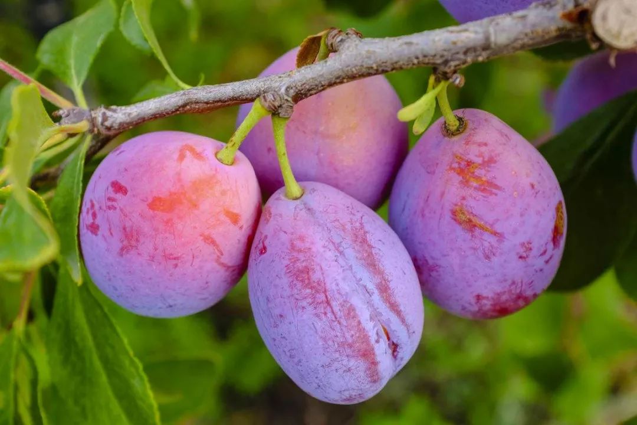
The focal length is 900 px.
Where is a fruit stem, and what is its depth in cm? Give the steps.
Position in the image: (283, 159)
Endpoints: (275, 115), (294, 199)
Span in pixels = √((294 - 275)² + (199 - 115)²) = 86 px
True span ≈ 2.0 cm
Depth = focal length × true span / span in pixels = 900 × 2.0 / 86 = 20.9 cm
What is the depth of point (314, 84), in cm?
20.0
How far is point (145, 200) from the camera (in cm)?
20.5
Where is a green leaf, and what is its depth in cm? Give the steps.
Position in the image: (70, 210)
Endpoints: (72, 279), (86, 135)
Span in pixels = √((86 - 72)² + (279 - 135)²) = 145 px
True span ≈ 3.5 cm
Depth = focal length × true span / span in pixels = 900 × 3.5 / 145 = 21.7 cm
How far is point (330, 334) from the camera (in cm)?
20.1
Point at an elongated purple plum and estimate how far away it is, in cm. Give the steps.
Position in the image: (334, 293)
Endpoints: (301, 184), (370, 396)
Span in pixels = √((370 - 301)² + (396 - 184)²) = 223 px
True span ≈ 5.0 cm
Depth = focal length × true span / span in pixels = 900 × 5.0 / 223 = 20.2 cm
